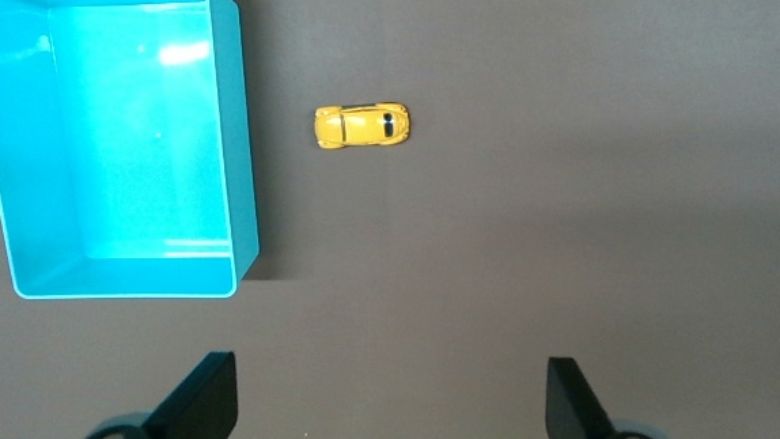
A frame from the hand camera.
the yellow beetle car at (381,124) physical width: 4.3 cm
the yellow beetle car at (381,124) maximum length: 10.3 cm
distance camera to the turquoise bin at (117,128): 61.8 cm
the yellow beetle car at (381,124) depth estimate: 57.4 cm
estimated 3D distance, the yellow beetle car at (381,124) to the turquoise bin at (117,128): 31.9 cm
